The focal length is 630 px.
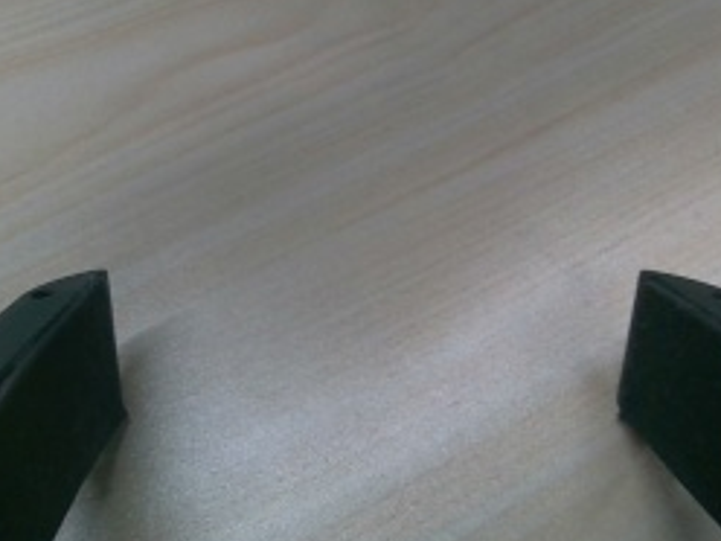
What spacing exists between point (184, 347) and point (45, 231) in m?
0.037

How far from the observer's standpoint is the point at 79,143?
12.6 cm

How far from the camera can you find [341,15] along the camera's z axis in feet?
0.494

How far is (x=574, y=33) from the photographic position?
0.503 ft

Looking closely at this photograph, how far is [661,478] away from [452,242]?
2.04 inches

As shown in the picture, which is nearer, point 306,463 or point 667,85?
point 306,463

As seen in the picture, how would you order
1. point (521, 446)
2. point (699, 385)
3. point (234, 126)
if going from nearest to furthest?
1. point (699, 385)
2. point (521, 446)
3. point (234, 126)

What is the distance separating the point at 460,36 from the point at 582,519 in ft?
0.348

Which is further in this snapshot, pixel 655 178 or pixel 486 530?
pixel 655 178

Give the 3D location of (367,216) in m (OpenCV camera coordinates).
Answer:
(0.001, -0.010, 0.124)

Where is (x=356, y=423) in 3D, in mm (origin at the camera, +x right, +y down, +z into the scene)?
(-1, 25, 104)

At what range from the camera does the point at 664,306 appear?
0.086 meters

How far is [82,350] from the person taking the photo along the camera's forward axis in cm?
7.8

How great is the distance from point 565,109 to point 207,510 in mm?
109

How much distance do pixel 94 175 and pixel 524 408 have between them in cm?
9.2

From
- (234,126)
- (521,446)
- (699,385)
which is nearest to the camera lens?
(699,385)

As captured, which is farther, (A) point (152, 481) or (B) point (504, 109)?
(B) point (504, 109)

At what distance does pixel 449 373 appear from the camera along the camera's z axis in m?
0.110

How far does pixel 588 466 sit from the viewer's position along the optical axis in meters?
0.104

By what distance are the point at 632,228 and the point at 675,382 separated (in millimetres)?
50

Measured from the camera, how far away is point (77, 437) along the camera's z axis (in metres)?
0.076

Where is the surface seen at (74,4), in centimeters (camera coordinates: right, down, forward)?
(-6.9, -6.4, 14.6)

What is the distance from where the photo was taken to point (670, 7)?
6.32 inches
